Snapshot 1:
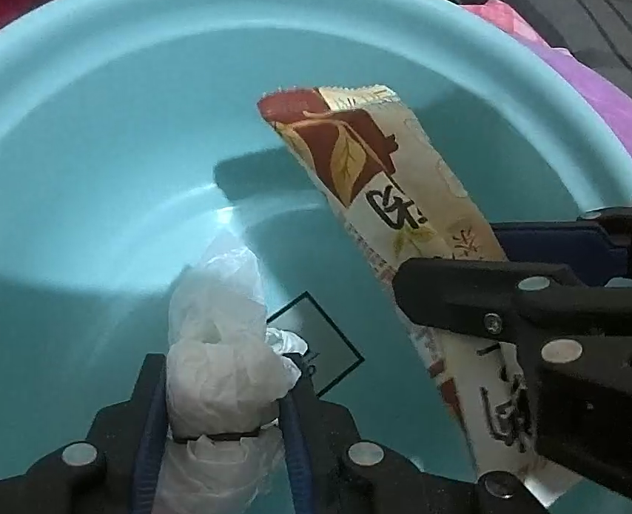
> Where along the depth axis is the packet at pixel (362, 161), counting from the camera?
136 mm
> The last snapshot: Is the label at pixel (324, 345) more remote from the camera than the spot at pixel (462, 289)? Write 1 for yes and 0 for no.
1
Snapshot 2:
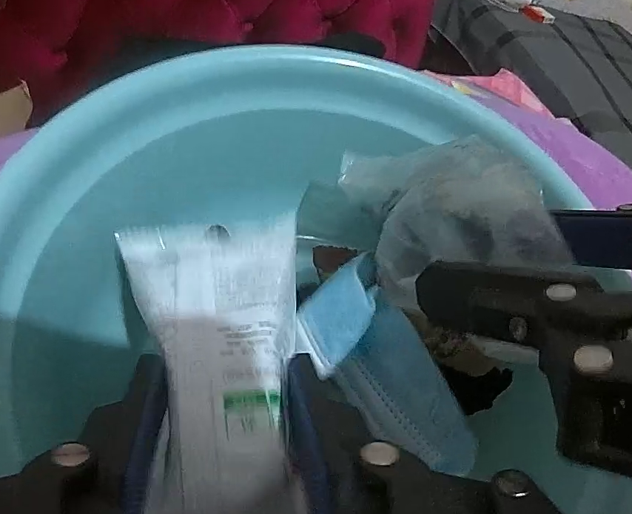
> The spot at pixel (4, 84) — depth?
643 mm
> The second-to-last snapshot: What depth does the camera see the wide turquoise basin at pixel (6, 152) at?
123 mm
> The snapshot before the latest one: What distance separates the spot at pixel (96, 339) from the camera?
164 mm
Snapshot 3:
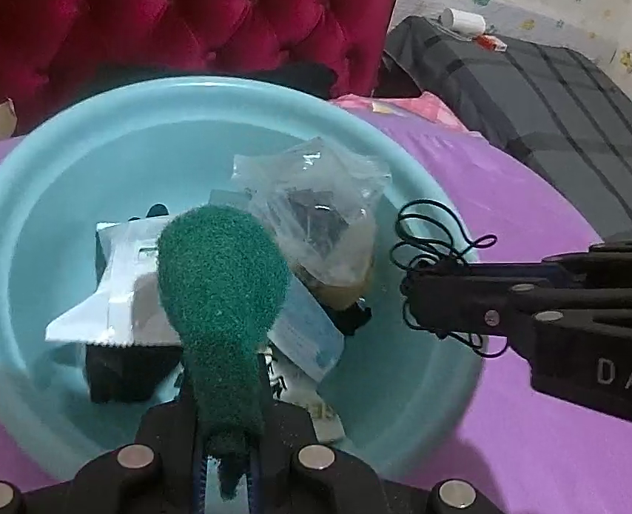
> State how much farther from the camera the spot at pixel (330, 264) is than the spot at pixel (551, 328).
161 mm
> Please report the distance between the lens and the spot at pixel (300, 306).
248 mm
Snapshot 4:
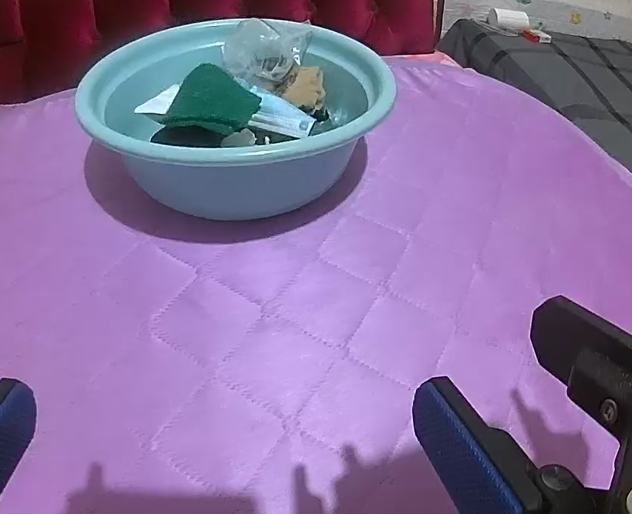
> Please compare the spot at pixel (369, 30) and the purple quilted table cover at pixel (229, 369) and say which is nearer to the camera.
the purple quilted table cover at pixel (229, 369)
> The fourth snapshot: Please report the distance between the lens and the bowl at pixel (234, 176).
295 mm
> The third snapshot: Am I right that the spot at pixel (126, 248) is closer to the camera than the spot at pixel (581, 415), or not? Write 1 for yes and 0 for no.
1
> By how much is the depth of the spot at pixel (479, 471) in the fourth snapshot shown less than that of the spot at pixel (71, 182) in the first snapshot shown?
69 mm
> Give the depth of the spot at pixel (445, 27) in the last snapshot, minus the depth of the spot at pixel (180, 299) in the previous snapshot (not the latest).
1209 mm
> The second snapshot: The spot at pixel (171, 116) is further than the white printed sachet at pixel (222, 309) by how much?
69 mm
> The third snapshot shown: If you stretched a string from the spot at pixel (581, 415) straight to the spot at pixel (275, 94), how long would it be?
343 mm
